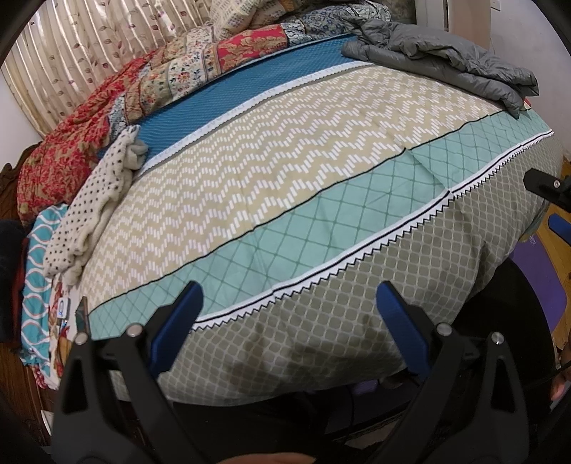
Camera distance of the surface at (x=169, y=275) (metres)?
0.265 metres
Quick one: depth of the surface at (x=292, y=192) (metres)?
0.271 metres
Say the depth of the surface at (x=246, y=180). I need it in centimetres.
30.8 centimetres
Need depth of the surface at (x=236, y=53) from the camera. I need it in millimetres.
530 millimetres
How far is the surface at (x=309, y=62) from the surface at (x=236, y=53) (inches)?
10.2 inches
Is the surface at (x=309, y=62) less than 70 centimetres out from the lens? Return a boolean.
True
